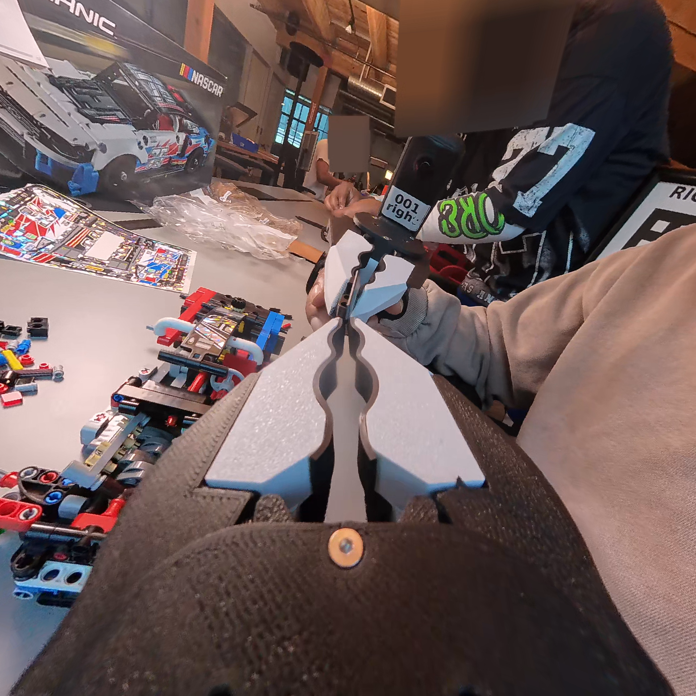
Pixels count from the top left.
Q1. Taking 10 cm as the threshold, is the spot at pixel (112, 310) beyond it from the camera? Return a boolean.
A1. True

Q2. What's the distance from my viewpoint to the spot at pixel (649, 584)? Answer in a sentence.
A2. The spot at pixel (649, 584) lies at roughly 16.0 cm from the camera.

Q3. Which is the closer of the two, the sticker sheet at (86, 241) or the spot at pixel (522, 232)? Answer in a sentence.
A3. Between the spot at pixel (522, 232) and the sticker sheet at (86, 241), the nearer to the camera turns out to be the sticker sheet at (86, 241).

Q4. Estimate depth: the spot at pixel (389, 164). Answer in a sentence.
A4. The estimated depth of the spot at pixel (389, 164) from the camera is 491.4 cm.

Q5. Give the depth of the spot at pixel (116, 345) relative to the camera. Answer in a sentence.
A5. The spot at pixel (116, 345) is at a depth of 25.4 cm.

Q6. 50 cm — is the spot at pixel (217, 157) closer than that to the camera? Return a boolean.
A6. False

